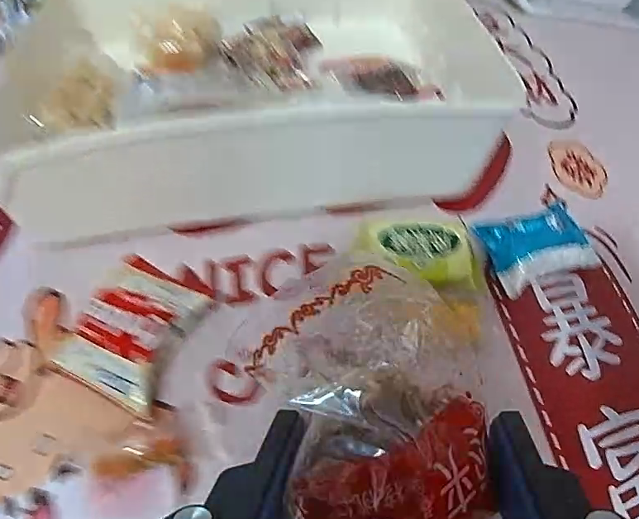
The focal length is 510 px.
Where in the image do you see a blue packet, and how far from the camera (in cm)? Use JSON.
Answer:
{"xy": [530, 246], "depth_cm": 27.4}

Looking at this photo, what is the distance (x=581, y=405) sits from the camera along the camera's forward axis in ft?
0.788

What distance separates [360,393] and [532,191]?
0.898 ft

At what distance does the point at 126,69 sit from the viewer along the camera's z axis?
0.395 meters

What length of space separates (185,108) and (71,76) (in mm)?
135

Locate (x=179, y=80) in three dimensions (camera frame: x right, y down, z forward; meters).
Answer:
(-0.089, -0.111, 0.296)

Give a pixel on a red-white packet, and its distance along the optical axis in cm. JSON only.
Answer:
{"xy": [129, 333], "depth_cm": 24.0}

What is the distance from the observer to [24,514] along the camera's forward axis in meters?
0.202

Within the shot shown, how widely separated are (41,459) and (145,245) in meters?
0.137

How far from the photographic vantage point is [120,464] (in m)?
0.210

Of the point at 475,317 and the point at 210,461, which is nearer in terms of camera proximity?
the point at 210,461

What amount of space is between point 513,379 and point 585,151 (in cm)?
21.5

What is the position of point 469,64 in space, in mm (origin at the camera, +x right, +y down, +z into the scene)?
(96, -132, 310)

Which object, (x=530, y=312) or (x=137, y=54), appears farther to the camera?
(x=137, y=54)

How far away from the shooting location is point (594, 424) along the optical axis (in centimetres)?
23.4

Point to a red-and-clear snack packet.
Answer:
(388, 506)

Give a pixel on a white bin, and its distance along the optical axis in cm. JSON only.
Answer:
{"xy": [245, 149], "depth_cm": 25.1}

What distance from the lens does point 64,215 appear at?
0.264m

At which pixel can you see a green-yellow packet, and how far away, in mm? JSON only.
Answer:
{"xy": [417, 250], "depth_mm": 274}

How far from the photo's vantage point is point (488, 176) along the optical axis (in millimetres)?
333

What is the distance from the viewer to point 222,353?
256 mm
